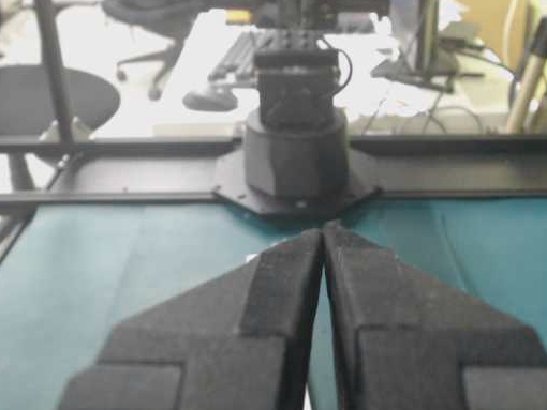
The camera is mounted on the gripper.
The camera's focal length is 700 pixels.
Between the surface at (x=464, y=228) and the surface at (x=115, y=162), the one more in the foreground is the surface at (x=464, y=228).
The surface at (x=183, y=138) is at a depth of 36.5 inches.
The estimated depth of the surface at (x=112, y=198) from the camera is 31.7 inches.
